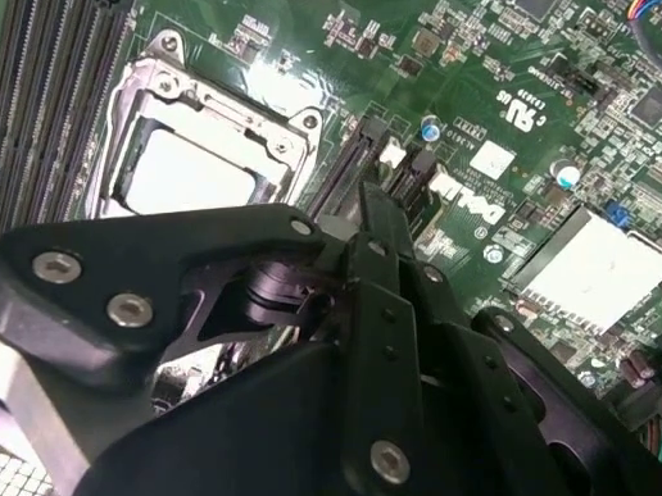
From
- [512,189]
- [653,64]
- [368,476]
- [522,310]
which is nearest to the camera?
[368,476]

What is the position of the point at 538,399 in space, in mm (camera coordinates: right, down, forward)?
(45, 33, 110)

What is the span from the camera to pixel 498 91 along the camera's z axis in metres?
0.178

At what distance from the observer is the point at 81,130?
0.195 m

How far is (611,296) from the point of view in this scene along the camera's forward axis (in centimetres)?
20.7

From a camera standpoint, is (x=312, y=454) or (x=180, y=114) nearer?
(x=312, y=454)

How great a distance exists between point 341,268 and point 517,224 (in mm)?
111

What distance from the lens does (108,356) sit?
67mm

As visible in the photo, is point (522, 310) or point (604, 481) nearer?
point (604, 481)

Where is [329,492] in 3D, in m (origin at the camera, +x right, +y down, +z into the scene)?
(0.000, 0.030, 0.063)

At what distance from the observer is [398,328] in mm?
95

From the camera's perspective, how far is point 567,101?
17.7cm

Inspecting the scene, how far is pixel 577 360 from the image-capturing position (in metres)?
0.239

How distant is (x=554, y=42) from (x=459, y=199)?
64 mm

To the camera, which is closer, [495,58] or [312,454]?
[312,454]

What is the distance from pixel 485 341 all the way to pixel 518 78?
0.110 meters

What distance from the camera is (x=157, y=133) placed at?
0.615 feet

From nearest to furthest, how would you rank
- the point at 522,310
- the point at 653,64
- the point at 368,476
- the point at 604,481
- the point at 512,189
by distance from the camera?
the point at 368,476 → the point at 604,481 → the point at 653,64 → the point at 512,189 → the point at 522,310

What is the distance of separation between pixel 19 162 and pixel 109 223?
14.9 centimetres

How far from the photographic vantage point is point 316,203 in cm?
20.4

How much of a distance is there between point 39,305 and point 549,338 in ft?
0.724

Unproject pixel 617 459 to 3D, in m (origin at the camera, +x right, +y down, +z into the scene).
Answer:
(0.053, 0.039, 0.093)

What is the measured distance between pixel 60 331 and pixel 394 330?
2.13 inches
